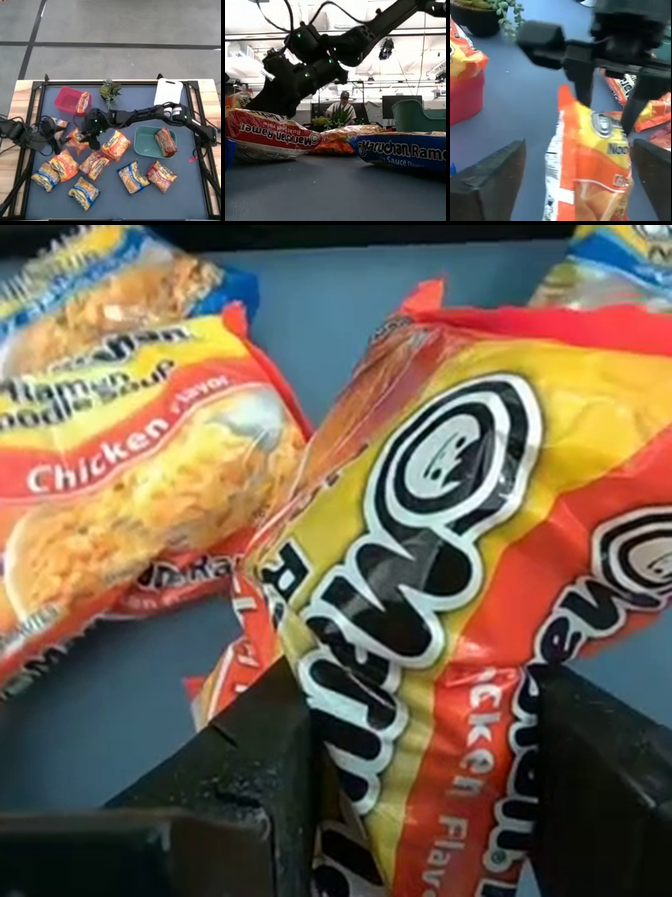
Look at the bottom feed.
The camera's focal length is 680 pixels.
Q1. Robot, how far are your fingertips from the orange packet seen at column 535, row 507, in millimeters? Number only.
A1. 45

